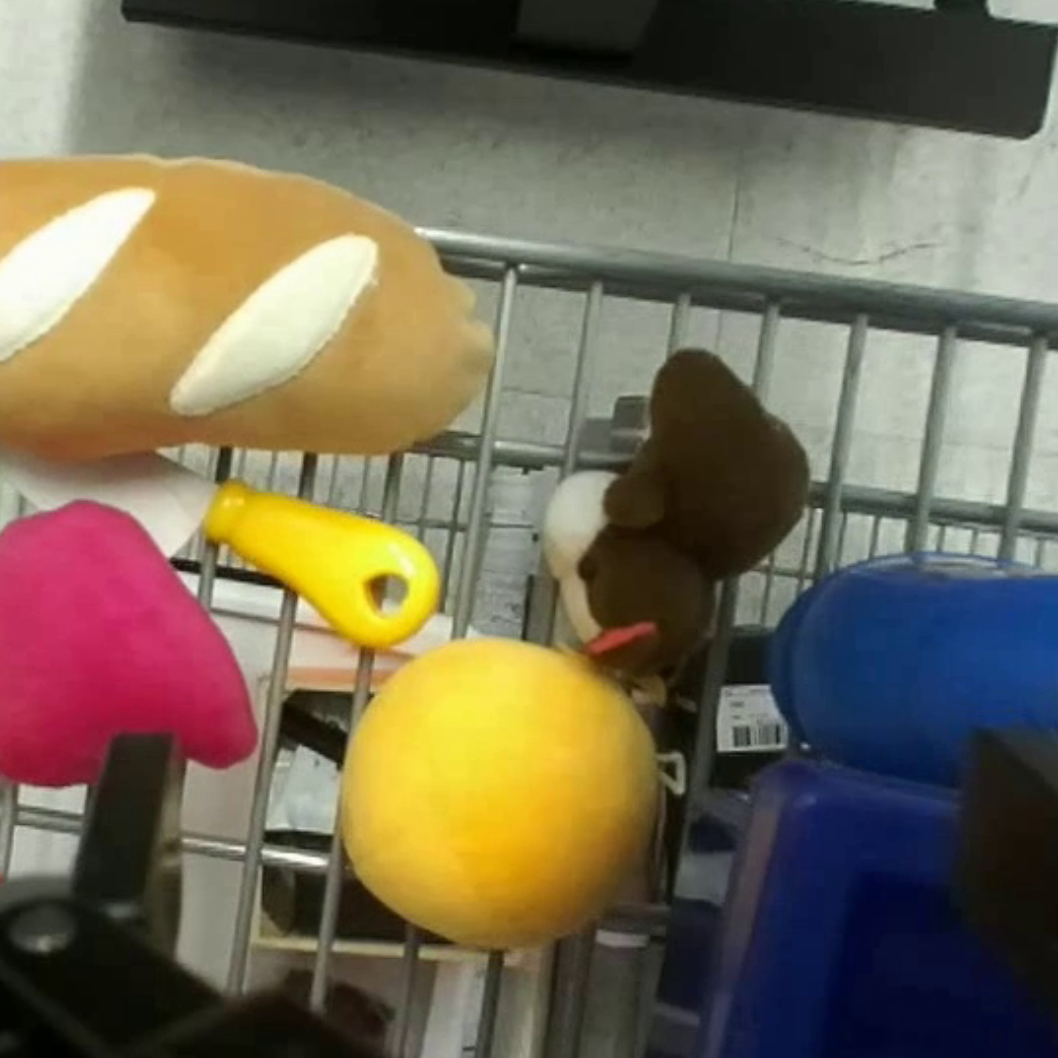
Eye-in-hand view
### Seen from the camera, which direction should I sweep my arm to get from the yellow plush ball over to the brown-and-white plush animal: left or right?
right

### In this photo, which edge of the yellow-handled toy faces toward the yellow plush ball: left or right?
right

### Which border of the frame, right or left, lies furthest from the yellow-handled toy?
right

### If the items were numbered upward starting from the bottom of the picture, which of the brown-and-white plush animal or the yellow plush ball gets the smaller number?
the yellow plush ball

